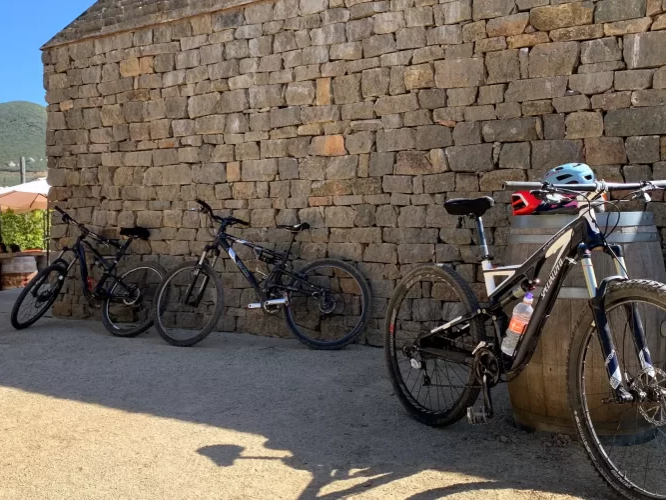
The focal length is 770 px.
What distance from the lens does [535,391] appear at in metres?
3.60

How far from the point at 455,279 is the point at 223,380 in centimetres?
197

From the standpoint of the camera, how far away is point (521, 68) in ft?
17.1

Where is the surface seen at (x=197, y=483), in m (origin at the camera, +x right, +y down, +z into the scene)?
(-0.58, 0.99, 3.25)

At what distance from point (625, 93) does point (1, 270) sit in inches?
373

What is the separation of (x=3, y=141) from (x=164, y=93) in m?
47.3

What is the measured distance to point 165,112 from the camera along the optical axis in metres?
7.14

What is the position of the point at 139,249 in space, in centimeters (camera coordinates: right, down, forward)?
(-188, 0, 743)

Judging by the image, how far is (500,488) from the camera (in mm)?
3096

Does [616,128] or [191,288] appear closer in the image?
[616,128]

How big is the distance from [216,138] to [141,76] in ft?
3.68

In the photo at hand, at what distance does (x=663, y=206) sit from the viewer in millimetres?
4791

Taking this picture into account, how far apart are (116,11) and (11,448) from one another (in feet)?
16.5

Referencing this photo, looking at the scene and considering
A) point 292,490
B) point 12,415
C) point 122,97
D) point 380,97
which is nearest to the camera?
point 292,490

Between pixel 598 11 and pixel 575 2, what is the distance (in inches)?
6.5

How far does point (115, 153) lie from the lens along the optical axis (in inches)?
296

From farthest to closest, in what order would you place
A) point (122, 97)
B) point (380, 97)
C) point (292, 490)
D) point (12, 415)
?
point (122, 97)
point (380, 97)
point (12, 415)
point (292, 490)

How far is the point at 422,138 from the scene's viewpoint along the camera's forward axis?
5.66 metres

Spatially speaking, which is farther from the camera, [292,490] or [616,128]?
[616,128]

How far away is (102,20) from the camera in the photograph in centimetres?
756

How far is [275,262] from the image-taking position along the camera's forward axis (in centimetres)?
628

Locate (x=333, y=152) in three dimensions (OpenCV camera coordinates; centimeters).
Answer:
(0, -78, 613)

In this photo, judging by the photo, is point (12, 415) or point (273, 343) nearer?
point (12, 415)
